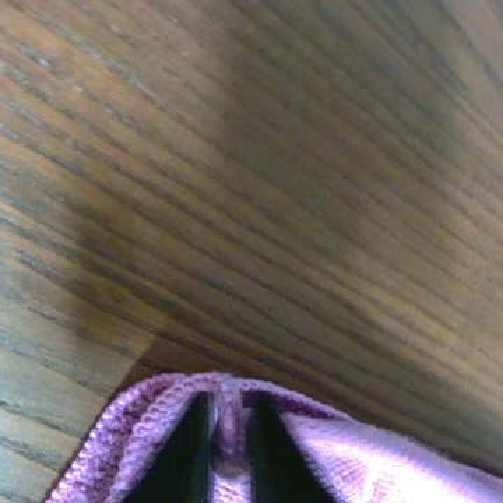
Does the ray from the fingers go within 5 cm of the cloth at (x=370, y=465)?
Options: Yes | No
No
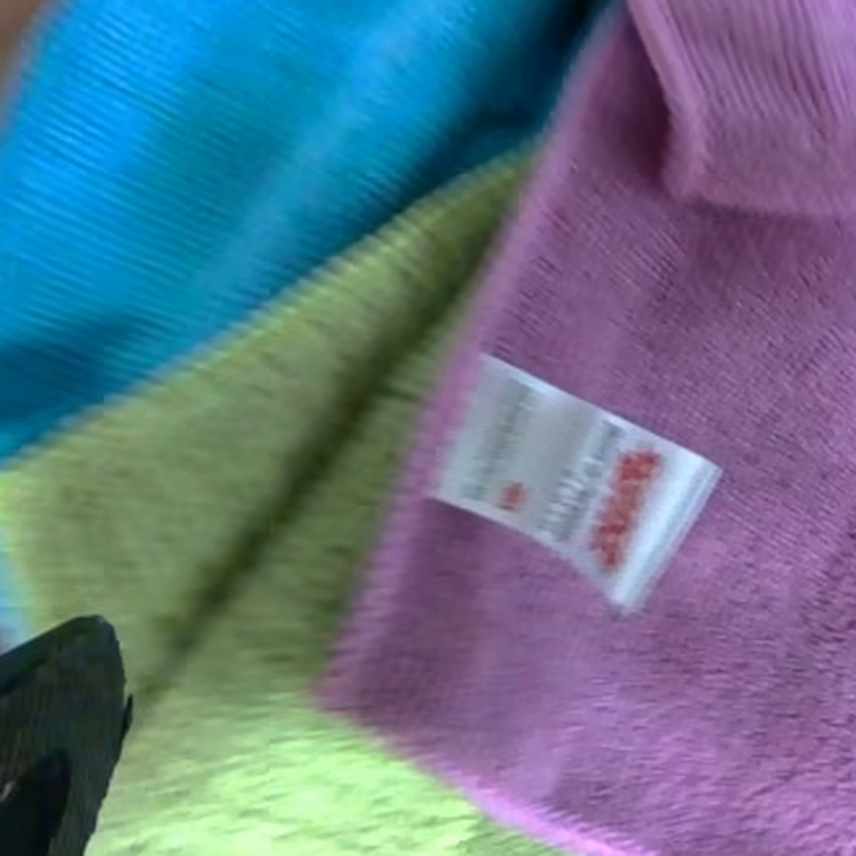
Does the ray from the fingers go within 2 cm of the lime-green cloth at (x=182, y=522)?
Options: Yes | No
No
